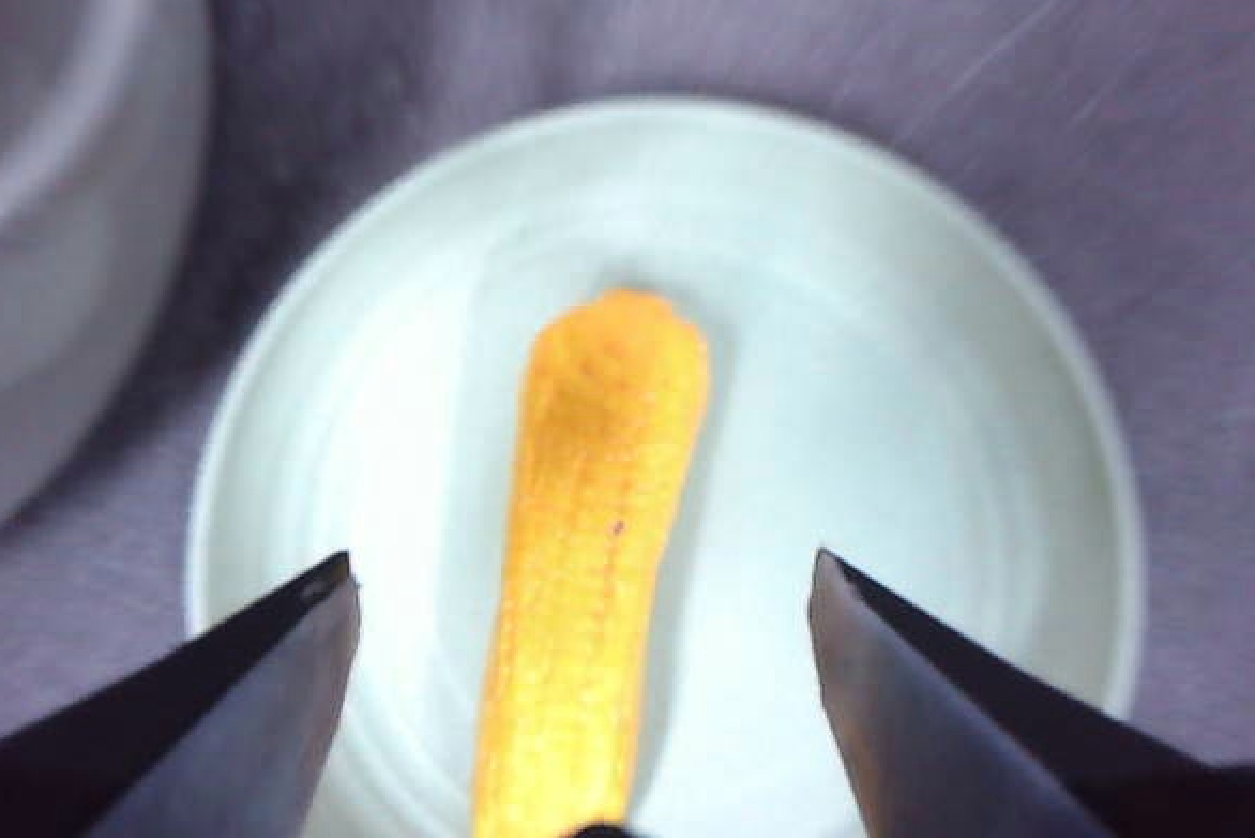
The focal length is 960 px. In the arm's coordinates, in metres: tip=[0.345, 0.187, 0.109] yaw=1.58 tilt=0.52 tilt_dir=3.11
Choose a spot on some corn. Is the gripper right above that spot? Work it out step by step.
Corn: pixel (592, 564)
Spot straight below the gripper: (576, 563)
Gap right in the picture ≈ 0.003 m
Gap up in the picture ≈ 0.000 m
Picture right, in the arm's axes = (cos(yaw), sin(yaw)) = (cos(1.58), sin(1.58)) = (-0.009, 1.000)
Picture up, in the arm's axes = (-sin(yaw), cos(yaw)) = (-1.000, -0.009)
Move = gap right × picture right + gap up × picture up = 0.003 × (-0.009, 1.000) + 0.000 × (-1.000, -0.009) = (0.000, 0.003) m
Goal = tip + move = (0.345, 0.187) + (0.000, 0.003) = (0.345, 0.190) m
Distance to move = √(0.000² + 0.003²) = 0.003 m
Lined up (within 0.02 m)? 0.003 < 0.02, so yes
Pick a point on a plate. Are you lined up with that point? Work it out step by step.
Plate: pixel (913, 352)
Spot straight below the gripper: (576, 563)
Gap right in the picture ≈ 0.079 m
Gap up in the picture ≈ 0.049 m
Picture right, in the arm's axes = (cos(yaw), sin(yaw)) = (cos(1.58), sin(1.58)) = (-0.009, 1.000)
Picture up, in the arm's axes = (-sin(yaw), cos(yaw)) = (-1.000, -0.009)
Move = gap right × picture right + gap up × picture up = 0.079 × (-0.009, 1.000) + 0.049 × (-1.000, -0.009) = (-0.050, 0.079) m
Goal = tip + move = (0.345, 0.187) + (-0.050, 0.079) = (0.295, 0.266) m
Distance to move = √((-0.050)² + 0.079²) = 0.093 m
Lined up (within 0.02 m)? 0.093 ≥ 0.02, so no
